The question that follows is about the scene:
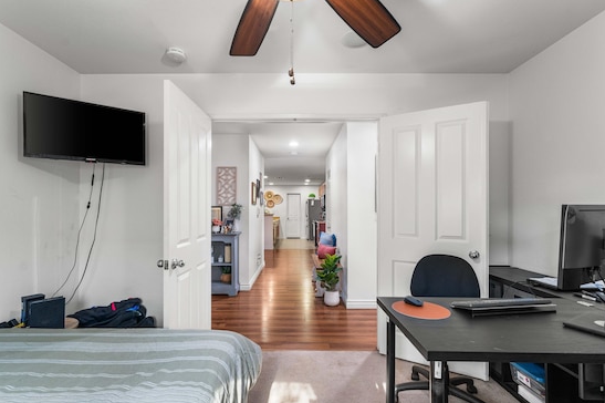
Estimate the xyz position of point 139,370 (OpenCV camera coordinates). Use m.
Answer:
(-0.69, 0.71, 1.22)

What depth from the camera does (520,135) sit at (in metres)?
2.52

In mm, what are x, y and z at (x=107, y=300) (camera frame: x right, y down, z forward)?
(-1742, 888, 2586)

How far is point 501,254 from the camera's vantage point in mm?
2608

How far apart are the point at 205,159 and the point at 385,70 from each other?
5.71 feet

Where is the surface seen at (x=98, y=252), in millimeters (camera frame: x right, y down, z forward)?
(-1809, 460, 2579)

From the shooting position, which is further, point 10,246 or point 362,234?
point 362,234

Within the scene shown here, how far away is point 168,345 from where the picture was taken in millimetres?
1437

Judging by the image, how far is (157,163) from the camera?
103 inches

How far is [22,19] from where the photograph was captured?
1893 millimetres

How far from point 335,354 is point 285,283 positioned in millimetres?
2473

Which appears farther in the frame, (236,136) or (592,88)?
(236,136)

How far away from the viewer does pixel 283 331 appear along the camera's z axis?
302 cm

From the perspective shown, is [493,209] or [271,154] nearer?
[493,209]

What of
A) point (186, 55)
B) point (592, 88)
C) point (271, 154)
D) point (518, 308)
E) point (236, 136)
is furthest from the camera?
point (271, 154)

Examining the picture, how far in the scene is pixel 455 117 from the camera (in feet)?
7.47

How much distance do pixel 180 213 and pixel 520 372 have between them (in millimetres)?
2407

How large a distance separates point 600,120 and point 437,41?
1125mm

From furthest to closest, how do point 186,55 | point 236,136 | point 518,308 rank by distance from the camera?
1. point 236,136
2. point 186,55
3. point 518,308

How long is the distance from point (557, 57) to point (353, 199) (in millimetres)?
2279

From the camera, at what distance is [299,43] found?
7.15 ft

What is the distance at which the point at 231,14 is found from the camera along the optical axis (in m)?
1.86

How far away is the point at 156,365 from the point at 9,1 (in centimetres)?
223
